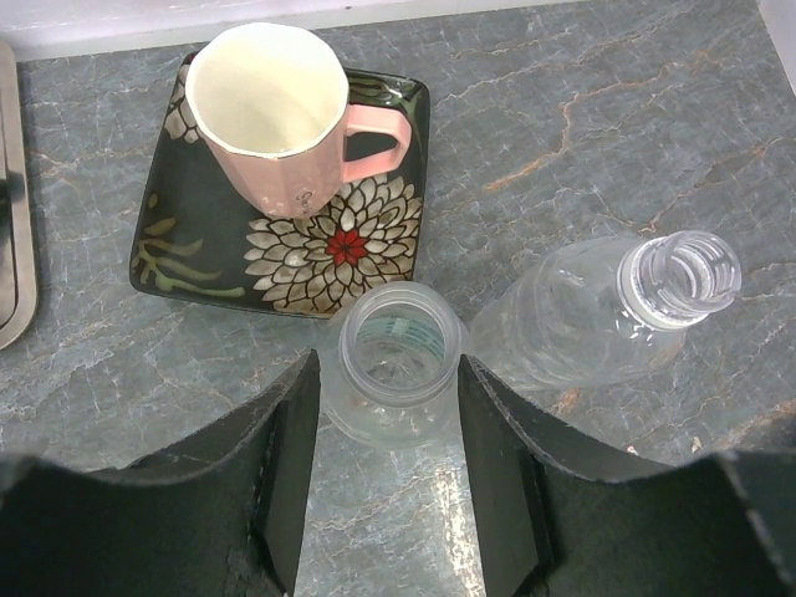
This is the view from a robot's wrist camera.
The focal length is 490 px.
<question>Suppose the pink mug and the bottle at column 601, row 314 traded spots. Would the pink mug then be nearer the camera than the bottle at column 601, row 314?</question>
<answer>yes</answer>
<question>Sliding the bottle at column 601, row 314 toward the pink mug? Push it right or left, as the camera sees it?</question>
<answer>left</answer>
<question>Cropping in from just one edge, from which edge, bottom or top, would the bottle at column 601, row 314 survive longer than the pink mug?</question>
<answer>top</answer>
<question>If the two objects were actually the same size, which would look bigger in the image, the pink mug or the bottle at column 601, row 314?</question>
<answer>the bottle</answer>
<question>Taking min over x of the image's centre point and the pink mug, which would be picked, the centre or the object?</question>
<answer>the object</answer>
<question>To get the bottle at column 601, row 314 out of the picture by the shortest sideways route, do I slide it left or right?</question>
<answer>right</answer>
